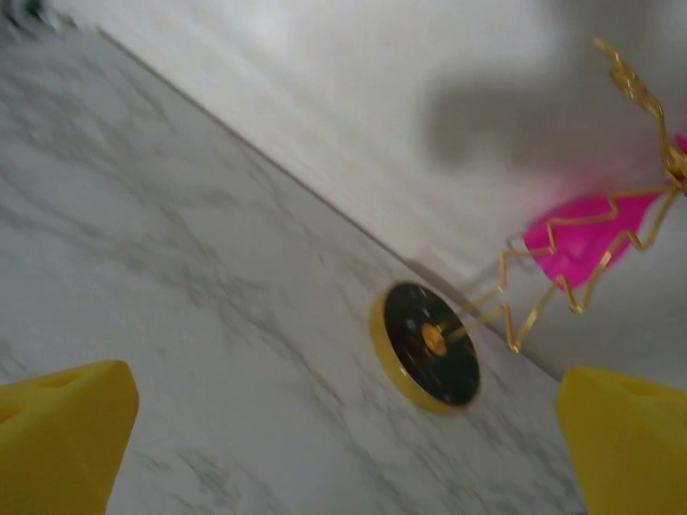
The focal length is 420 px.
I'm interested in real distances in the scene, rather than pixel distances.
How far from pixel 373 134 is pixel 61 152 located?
0.296m

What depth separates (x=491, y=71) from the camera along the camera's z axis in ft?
1.332

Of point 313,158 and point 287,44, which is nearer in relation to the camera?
point 287,44

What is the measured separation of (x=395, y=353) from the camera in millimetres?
415

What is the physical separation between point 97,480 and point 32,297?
232mm

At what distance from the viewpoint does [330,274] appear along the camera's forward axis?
455mm

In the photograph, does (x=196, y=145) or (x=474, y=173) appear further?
(x=474, y=173)

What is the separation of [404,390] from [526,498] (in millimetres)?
189

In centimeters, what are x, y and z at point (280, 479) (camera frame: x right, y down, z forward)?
(-4.3, 15.8, 29.4)

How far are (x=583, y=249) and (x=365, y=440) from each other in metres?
0.296

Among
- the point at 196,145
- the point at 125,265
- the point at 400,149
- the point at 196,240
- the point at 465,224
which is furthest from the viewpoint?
the point at 465,224

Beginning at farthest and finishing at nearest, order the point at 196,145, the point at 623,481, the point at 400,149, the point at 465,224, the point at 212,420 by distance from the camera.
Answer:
the point at 465,224 > the point at 400,149 > the point at 196,145 > the point at 212,420 > the point at 623,481

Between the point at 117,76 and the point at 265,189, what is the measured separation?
0.185m

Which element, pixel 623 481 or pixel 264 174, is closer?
pixel 623 481

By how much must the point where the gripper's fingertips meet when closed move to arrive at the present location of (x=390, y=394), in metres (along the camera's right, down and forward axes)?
(0.046, 0.105, 0.313)

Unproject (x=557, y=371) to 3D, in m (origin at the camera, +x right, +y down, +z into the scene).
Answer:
(0.335, 0.181, 0.649)

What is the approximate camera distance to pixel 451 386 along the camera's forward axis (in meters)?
0.441

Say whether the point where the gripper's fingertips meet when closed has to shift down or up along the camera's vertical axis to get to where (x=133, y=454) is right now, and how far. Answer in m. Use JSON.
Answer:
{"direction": "down", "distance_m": 0.088}

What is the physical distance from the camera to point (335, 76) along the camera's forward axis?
17.14 inches

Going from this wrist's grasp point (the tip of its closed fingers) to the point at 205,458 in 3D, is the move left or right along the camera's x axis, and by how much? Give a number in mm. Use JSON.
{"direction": "left", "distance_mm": 90}

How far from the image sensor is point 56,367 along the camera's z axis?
0.248 meters

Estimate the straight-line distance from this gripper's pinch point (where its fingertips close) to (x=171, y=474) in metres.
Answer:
0.217

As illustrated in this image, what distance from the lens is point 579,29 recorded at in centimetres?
37.1

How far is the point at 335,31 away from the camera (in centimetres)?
40.9

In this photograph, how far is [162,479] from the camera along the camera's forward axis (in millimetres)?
250

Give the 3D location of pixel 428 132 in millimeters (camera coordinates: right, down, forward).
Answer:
(94, -134, 455)

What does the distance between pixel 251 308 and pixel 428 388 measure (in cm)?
19.3
